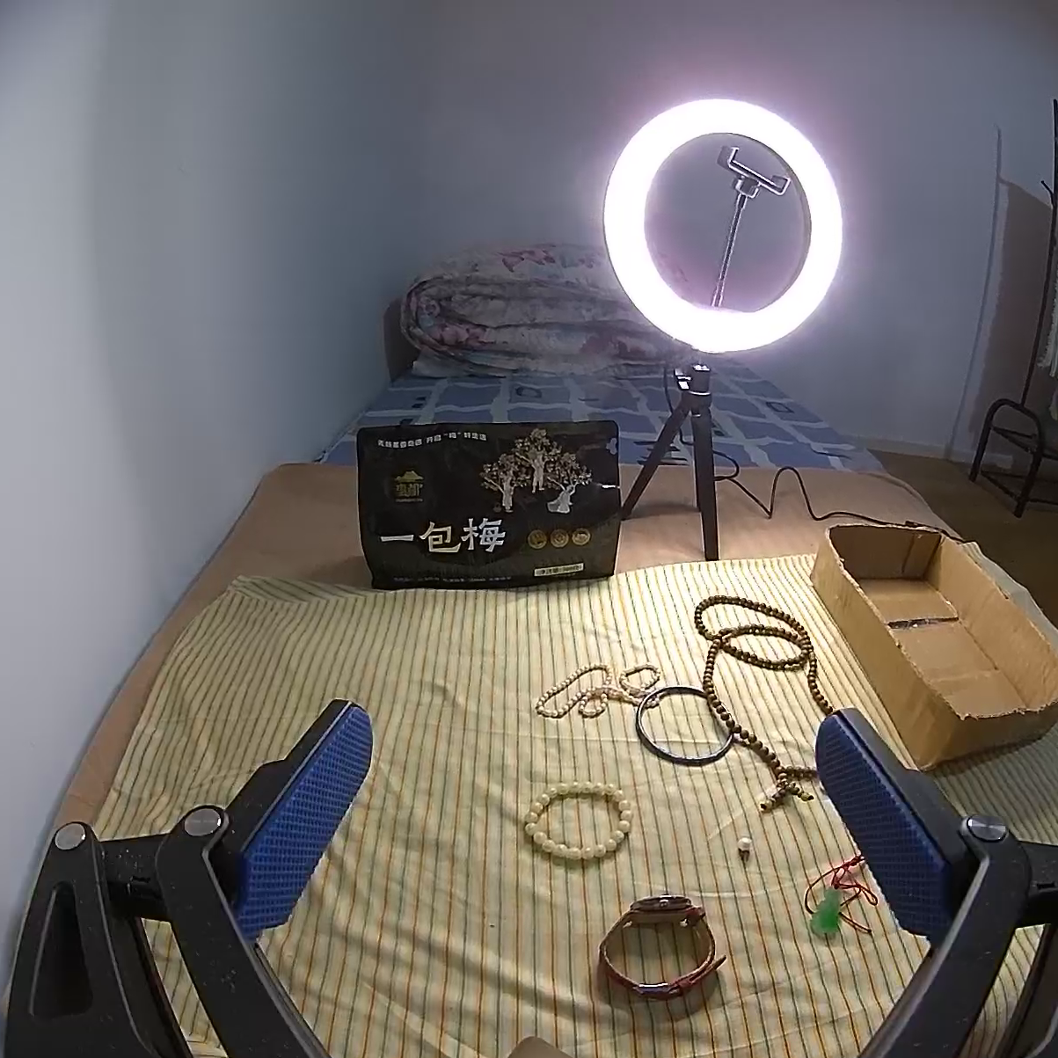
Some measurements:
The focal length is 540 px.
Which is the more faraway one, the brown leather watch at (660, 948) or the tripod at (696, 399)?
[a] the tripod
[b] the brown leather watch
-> a
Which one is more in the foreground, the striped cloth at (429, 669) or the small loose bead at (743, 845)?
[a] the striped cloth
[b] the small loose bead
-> b
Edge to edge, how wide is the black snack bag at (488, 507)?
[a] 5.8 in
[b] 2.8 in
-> a
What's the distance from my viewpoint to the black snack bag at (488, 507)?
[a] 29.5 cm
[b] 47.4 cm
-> b
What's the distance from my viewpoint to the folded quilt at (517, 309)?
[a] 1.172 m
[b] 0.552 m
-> a
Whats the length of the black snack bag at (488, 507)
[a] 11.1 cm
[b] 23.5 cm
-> b
